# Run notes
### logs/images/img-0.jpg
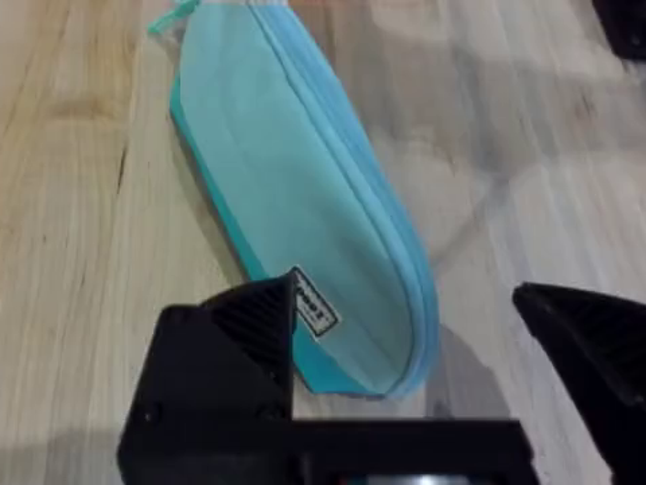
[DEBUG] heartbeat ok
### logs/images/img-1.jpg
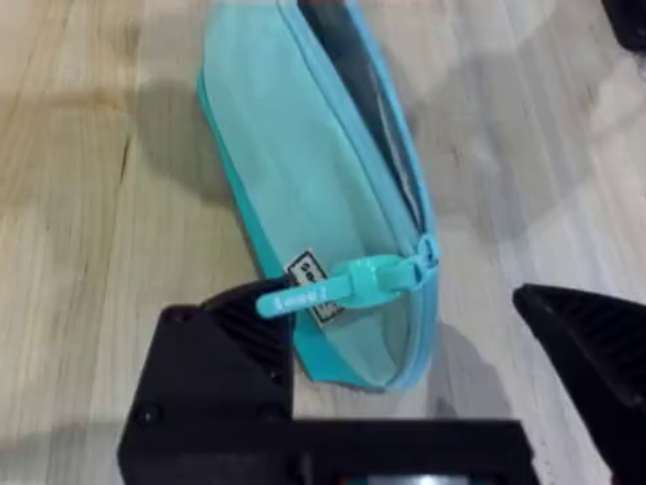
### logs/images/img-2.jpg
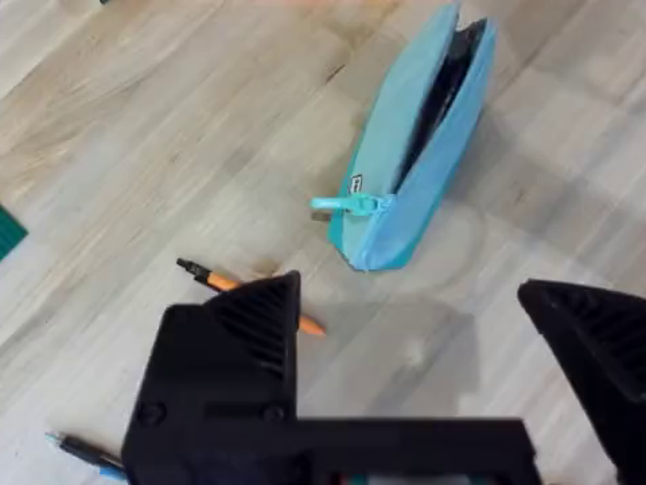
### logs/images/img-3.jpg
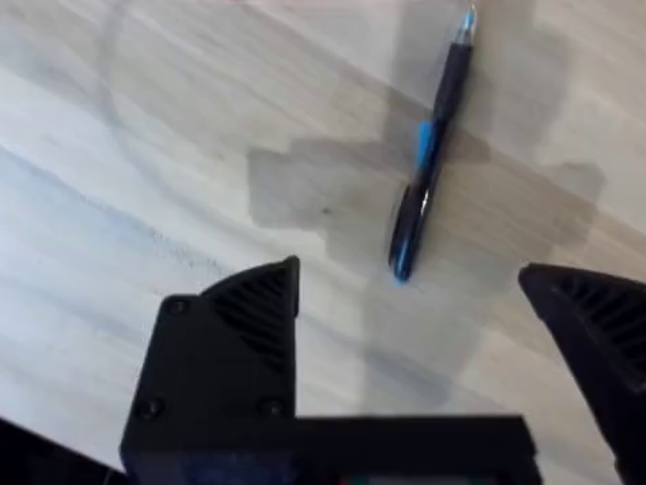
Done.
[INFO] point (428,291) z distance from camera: 29.6 centimetres
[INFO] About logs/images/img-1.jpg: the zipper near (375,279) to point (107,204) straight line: 16.1 centimetres
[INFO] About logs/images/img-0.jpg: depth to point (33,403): 21.7 centimetres
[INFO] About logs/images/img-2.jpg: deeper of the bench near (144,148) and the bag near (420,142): the bench
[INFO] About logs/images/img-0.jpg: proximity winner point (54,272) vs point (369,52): point (54,272)
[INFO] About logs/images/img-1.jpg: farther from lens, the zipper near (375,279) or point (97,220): point (97,220)
